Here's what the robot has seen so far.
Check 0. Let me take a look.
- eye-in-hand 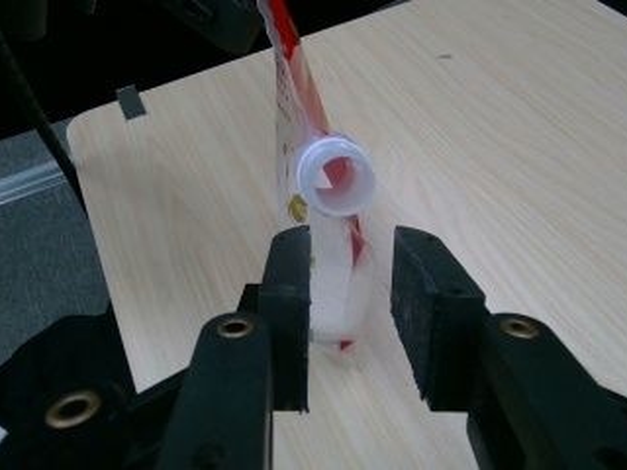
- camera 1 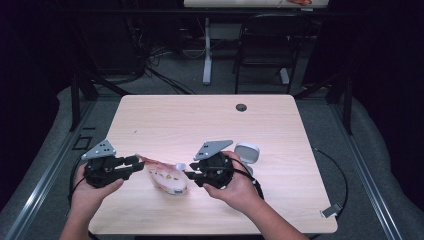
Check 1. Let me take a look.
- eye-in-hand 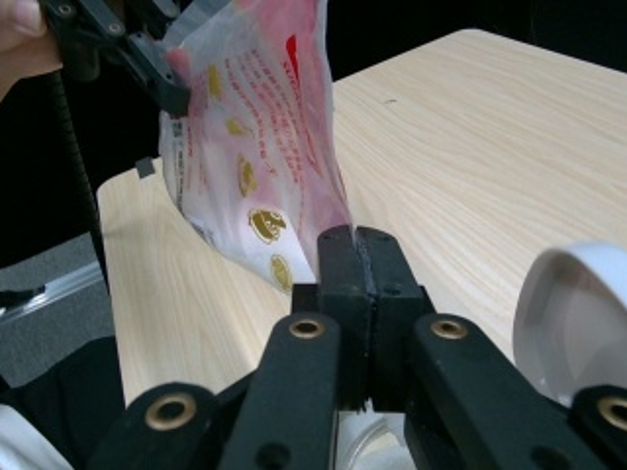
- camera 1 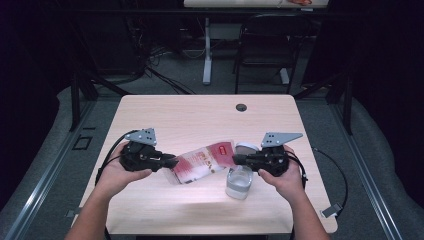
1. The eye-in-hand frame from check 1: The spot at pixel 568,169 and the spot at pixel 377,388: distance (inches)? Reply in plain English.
Roughly 15.0 inches in a straight line.
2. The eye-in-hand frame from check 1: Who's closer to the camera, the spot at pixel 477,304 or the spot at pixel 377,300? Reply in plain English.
The nearer one is the spot at pixel 377,300.
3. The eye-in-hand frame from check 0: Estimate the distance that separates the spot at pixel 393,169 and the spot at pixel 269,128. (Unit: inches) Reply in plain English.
I get 4.8 inches.
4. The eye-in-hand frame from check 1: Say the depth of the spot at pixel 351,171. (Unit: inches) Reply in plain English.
Estimated at 17.6 inches.
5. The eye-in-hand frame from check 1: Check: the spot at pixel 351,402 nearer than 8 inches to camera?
Yes
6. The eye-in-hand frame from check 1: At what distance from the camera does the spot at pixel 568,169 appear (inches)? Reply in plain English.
Approximately 15.1 inches.
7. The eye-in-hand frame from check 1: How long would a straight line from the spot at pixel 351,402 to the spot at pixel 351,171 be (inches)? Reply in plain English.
Around 14.9 inches.
